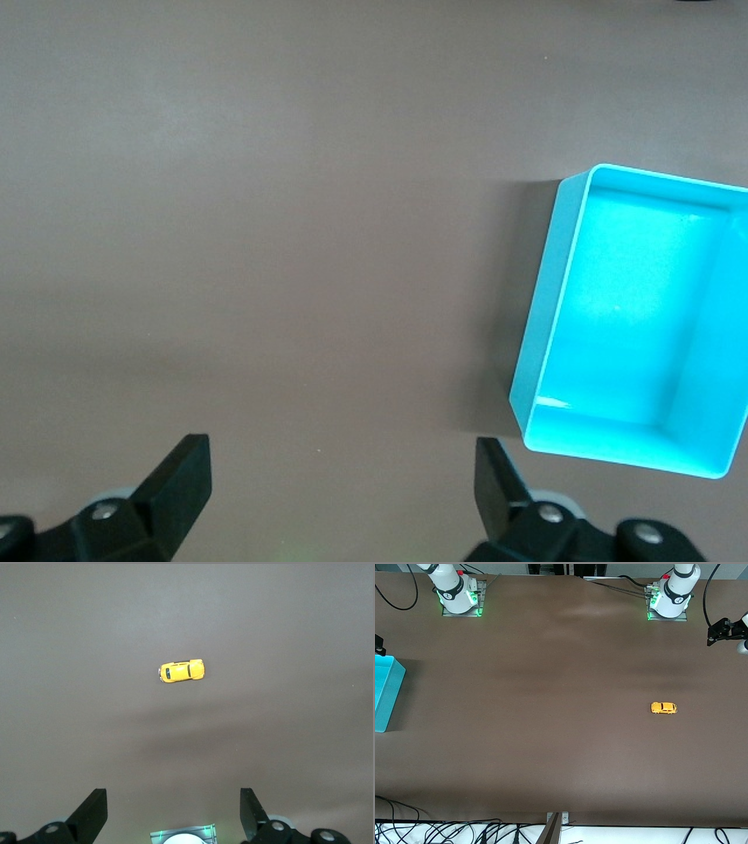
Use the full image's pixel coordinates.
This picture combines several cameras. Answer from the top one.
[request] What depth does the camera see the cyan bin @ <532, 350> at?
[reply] I'd estimate 0.532m.
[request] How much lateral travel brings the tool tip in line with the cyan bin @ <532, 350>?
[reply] Something like 0.197m right.
